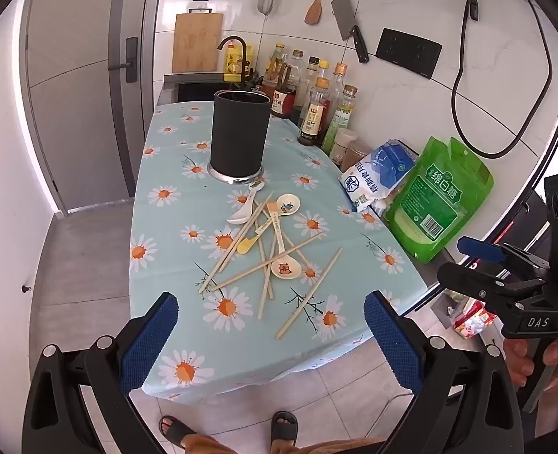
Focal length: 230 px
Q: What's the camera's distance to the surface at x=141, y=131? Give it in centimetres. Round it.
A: The camera sees the surface at x=141, y=131 at a depth of 117 centimetres.
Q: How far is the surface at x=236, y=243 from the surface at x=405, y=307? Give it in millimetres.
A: A string stretched from the surface at x=236, y=243 to the surface at x=405, y=307 would measure 300 millimetres.
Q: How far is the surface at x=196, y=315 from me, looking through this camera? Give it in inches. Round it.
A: In this image, the depth of the surface at x=196, y=315 is roughly 10 inches.
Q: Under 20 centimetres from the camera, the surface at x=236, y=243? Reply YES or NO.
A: NO.
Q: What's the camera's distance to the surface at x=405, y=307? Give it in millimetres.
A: The surface at x=405, y=307 sits 333 millimetres from the camera.
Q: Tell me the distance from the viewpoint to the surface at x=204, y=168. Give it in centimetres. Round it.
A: The depth of the surface at x=204, y=168 is 46 centimetres.
